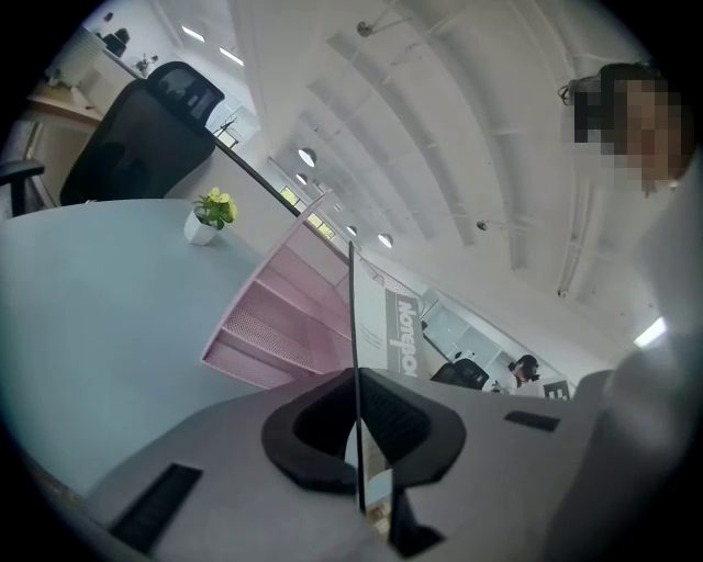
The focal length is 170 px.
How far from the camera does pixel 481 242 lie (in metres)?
3.263

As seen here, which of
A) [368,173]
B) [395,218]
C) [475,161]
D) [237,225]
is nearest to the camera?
[237,225]

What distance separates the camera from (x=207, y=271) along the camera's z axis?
1.059 ft

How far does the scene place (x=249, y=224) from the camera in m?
0.629

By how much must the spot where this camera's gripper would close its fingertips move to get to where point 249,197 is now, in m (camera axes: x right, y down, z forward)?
(-0.444, -0.412, 0.468)

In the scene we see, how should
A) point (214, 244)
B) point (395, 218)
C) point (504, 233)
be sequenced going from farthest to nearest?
point (395, 218) → point (504, 233) → point (214, 244)

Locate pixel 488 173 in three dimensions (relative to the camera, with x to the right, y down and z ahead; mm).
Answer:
(2181, -1783, 1973)

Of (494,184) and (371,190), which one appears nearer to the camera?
(494,184)

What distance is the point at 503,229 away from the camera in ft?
8.234

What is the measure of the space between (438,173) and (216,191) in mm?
3779

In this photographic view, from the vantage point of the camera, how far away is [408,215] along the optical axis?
441.8cm

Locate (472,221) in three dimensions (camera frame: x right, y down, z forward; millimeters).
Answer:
(2585, -1352, 3055)

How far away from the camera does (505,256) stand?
2.911 metres

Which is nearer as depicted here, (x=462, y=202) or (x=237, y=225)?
(x=237, y=225)

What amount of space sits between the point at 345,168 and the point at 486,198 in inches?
147.44

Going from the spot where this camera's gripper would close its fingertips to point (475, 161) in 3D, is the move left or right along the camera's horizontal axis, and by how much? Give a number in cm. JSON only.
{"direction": "right", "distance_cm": 196.5}

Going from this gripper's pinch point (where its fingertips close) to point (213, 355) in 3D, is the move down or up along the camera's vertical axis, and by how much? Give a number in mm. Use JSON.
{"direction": "down", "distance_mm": 53}

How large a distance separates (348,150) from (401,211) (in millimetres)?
2205

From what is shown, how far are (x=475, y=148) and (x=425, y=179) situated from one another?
1.391m

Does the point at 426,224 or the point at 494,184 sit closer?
the point at 494,184

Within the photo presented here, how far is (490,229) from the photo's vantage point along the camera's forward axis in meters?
2.804

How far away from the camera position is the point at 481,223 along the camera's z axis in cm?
211.6

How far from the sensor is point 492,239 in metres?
2.930

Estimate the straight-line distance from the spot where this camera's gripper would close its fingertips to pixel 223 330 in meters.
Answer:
0.181

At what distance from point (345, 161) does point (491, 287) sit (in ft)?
16.317

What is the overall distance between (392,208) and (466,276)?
9.172 feet

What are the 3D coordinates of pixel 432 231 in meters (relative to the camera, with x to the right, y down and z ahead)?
(2.147, -1.436, 4.235)
